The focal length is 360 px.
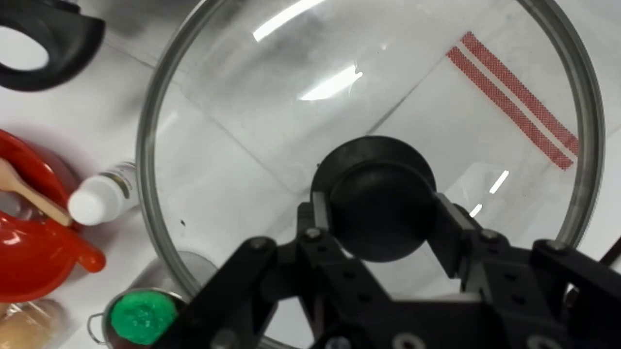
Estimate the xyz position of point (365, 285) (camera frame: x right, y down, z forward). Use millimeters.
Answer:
(14, 29, 93)

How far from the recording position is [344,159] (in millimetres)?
163

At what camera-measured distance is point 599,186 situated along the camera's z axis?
0.638ft

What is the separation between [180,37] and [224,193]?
174mm

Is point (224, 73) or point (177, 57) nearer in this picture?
point (177, 57)

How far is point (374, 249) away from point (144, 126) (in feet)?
0.45

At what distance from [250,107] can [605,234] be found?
33.4cm

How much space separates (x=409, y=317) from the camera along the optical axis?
80 millimetres

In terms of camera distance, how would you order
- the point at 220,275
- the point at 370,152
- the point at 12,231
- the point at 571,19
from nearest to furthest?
the point at 220,275 → the point at 370,152 → the point at 571,19 → the point at 12,231

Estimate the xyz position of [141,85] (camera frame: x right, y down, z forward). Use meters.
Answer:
(-0.147, -0.078, 0.308)

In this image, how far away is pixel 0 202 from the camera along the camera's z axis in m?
0.30

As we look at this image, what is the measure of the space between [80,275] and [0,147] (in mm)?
147

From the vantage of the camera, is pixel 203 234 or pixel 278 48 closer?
pixel 278 48

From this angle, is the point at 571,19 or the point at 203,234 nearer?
the point at 571,19

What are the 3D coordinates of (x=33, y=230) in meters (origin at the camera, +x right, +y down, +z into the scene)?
(-0.245, 0.049, 0.314)

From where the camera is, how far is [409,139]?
0.30 m

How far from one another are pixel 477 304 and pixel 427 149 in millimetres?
224

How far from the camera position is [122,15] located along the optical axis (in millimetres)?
290

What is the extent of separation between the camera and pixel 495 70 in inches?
11.22

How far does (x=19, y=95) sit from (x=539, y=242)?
0.40 meters

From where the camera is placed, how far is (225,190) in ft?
1.08

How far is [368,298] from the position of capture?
8.9 cm

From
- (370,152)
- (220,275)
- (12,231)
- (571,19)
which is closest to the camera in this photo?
(220,275)
